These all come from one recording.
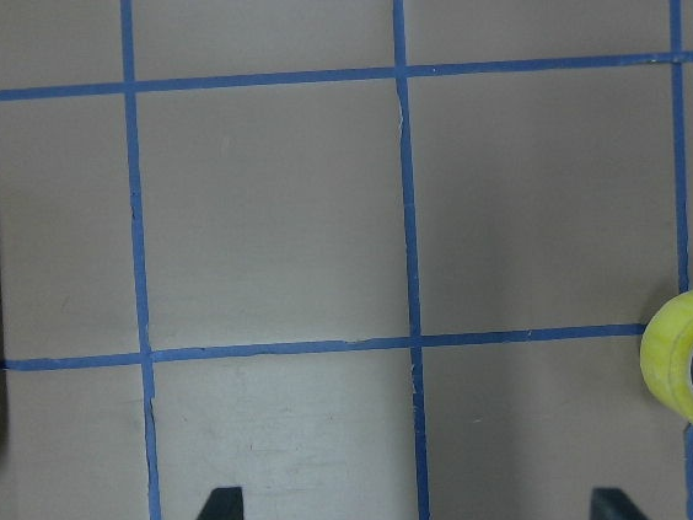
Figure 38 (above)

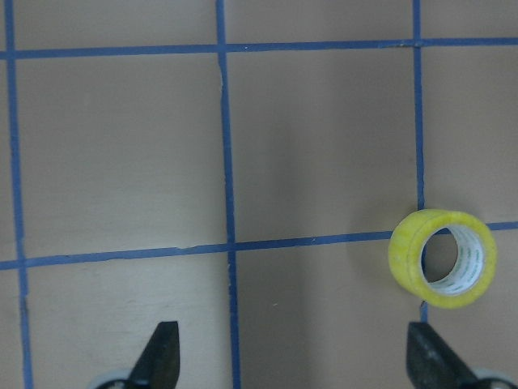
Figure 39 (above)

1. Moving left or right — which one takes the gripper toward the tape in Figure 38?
right
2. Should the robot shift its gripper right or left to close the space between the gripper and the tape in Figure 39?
right
